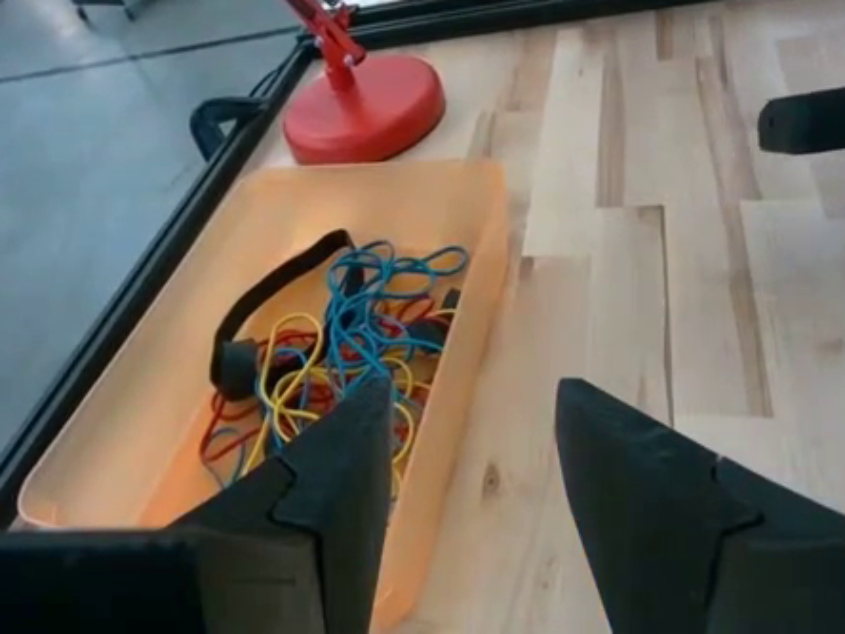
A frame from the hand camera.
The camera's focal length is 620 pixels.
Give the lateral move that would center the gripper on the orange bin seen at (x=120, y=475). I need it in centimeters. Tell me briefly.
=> Roughly 18 centimetres to the left.
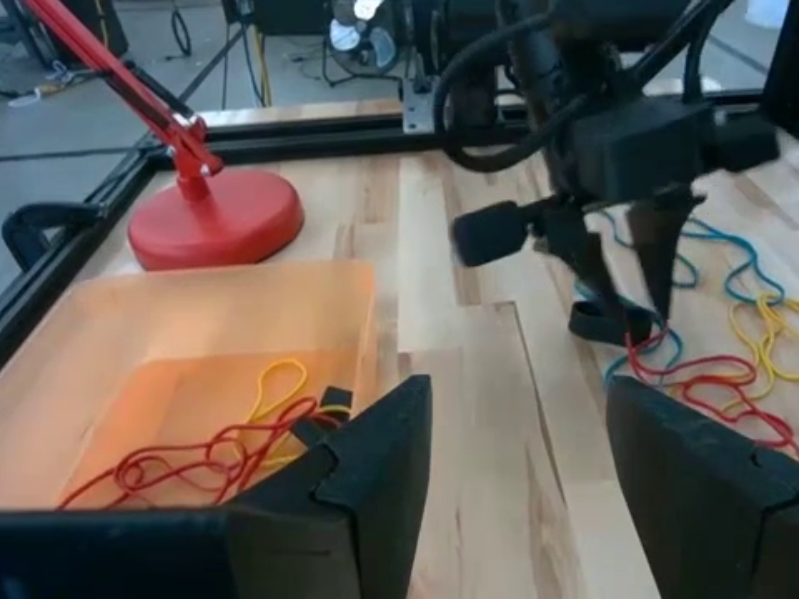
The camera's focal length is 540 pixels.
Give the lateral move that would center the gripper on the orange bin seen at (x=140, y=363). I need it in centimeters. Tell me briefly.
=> Roughly 24 centimetres to the left.
